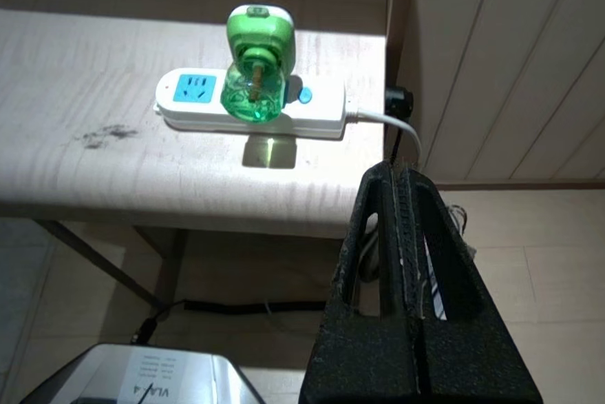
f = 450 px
Which is the more faraway one, the white power strip or the translucent green bottle? The white power strip
Please work out how wide the translucent green bottle is. About 4.5 centimetres
Need the translucent green bottle's length. About 8.4 centimetres
